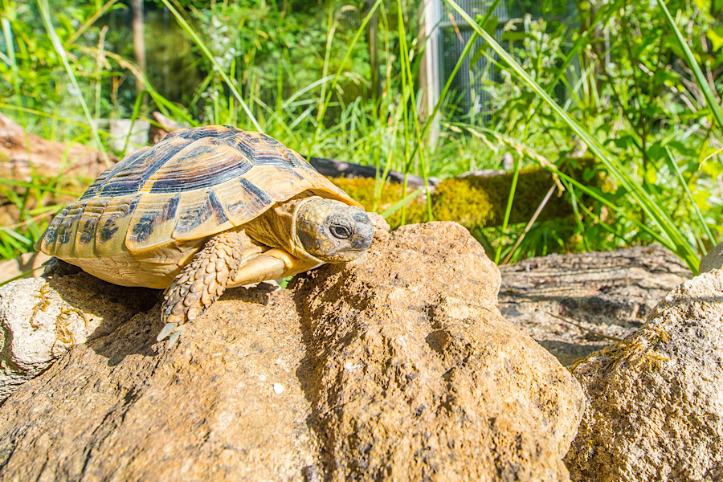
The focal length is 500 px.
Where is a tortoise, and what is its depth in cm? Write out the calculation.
Pixel: (207, 219)
Edge pixels: (38, 241), (376, 214)
Size in the image = √((376 - 38)² + (241 - 214)²) = 339 px
Actual size ≈ 16.5 cm
Distance from the camera = focal length · actual size / size in the image = 500 · 16.5 / 339 = 24.3 cm
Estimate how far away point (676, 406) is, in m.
0.194
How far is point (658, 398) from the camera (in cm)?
19.7
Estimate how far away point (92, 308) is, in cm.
26.2
